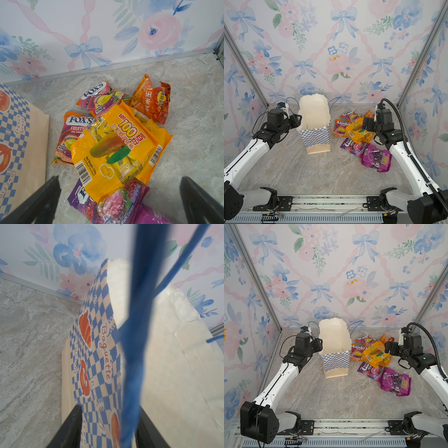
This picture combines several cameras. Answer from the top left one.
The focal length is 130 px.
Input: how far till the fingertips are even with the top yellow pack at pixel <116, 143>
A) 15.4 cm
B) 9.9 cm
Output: A
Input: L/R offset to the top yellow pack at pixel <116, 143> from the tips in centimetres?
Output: left by 0.4 cm
